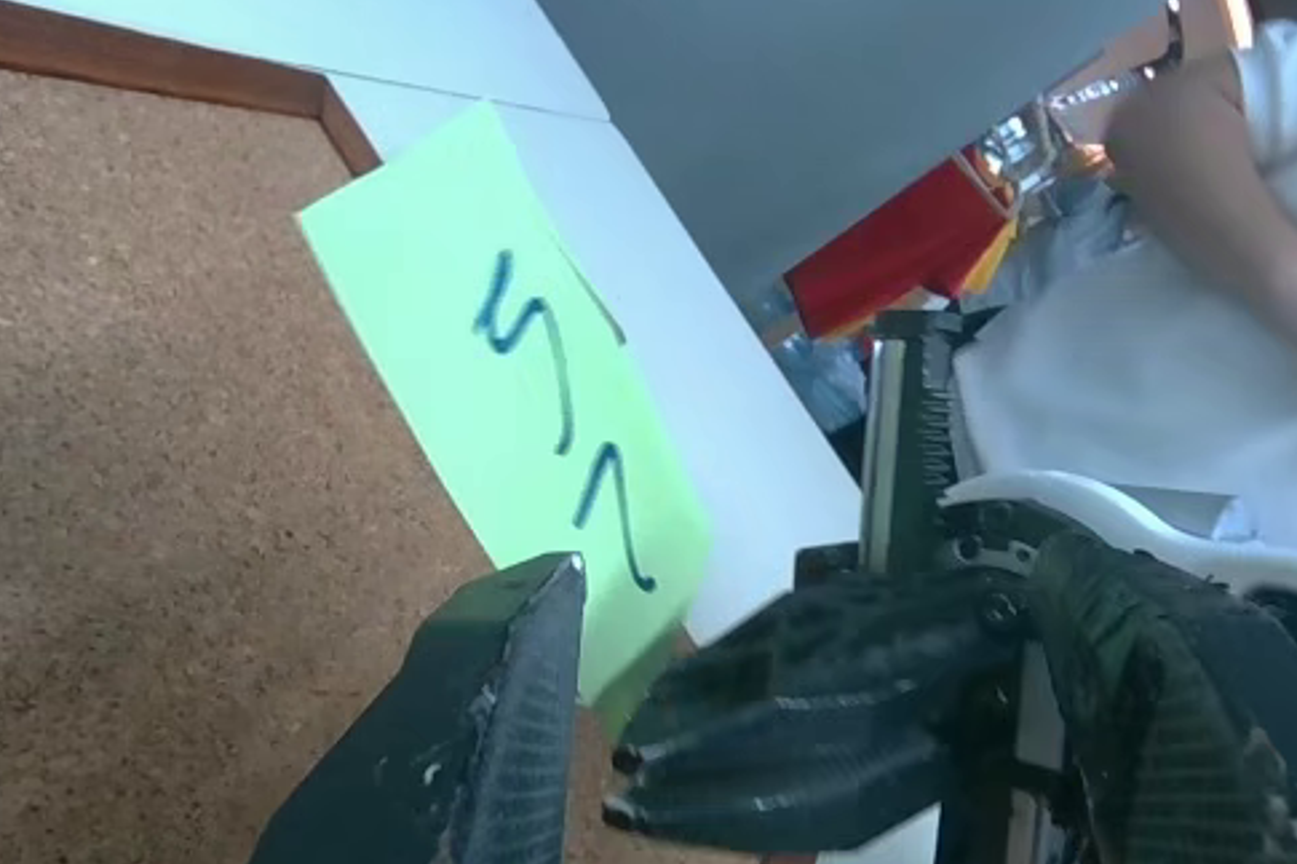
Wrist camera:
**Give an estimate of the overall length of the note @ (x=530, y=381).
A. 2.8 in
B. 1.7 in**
A. 2.8 in

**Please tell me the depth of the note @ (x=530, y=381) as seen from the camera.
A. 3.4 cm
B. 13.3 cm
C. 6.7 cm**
B. 13.3 cm

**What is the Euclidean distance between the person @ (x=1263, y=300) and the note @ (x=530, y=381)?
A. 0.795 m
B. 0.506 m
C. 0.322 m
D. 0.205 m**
A. 0.795 m

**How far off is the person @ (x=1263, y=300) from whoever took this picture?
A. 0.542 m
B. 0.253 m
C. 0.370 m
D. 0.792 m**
D. 0.792 m

